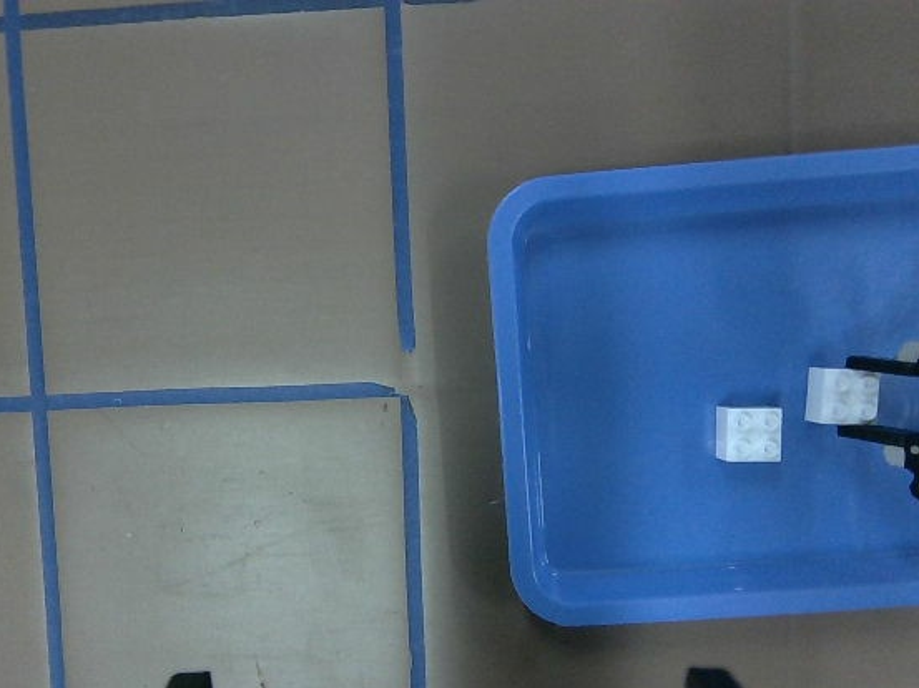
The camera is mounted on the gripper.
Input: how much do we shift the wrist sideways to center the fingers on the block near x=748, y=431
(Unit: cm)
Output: Right by 19.6 cm
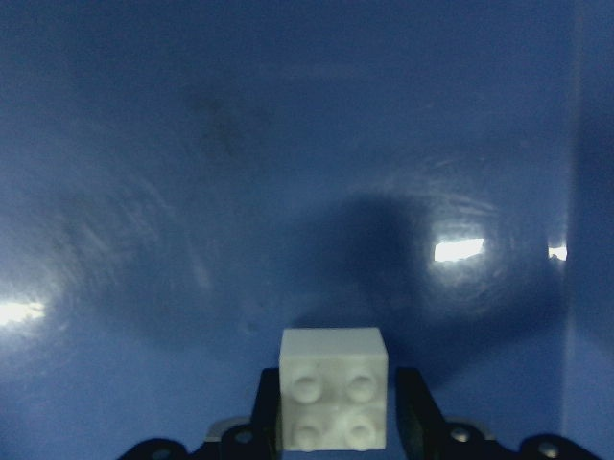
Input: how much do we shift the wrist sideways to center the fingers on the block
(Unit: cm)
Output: Left by 0.5 cm
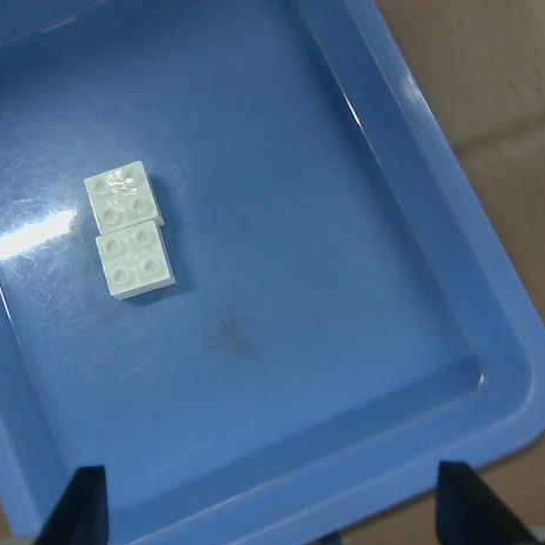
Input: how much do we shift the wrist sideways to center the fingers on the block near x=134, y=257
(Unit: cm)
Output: Left by 6.0 cm
